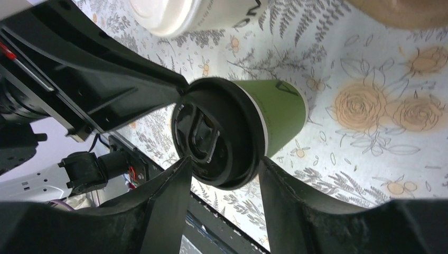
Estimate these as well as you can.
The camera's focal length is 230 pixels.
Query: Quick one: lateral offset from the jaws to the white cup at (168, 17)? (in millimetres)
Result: Left: 41 millimetres.
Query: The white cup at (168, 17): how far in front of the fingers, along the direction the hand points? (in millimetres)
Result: 85 millimetres.
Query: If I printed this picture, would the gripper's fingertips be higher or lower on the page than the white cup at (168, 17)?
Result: Lower.
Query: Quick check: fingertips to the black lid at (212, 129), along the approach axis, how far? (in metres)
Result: 0.023 metres.
